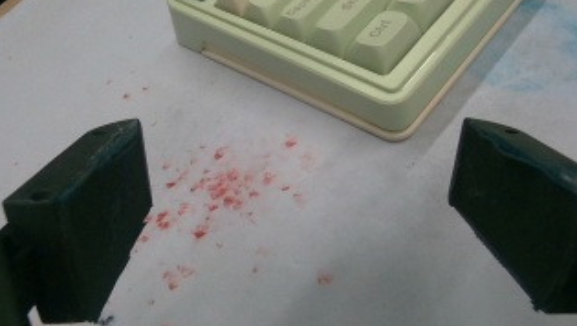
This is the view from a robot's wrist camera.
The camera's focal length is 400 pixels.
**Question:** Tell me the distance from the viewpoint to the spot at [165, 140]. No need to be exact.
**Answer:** Somewhere near 19 centimeters.

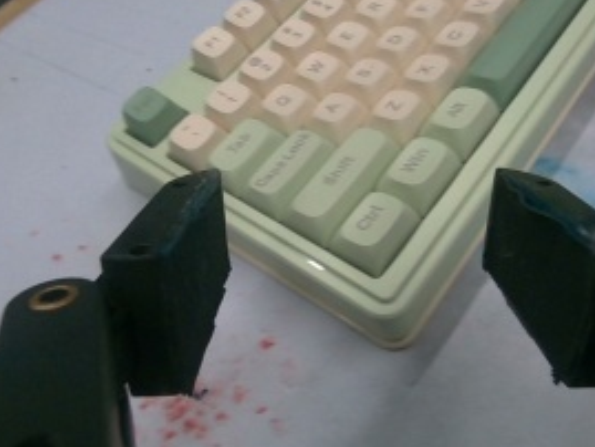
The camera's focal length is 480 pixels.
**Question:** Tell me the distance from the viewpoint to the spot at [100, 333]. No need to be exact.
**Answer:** Somewhere near 7 centimeters.

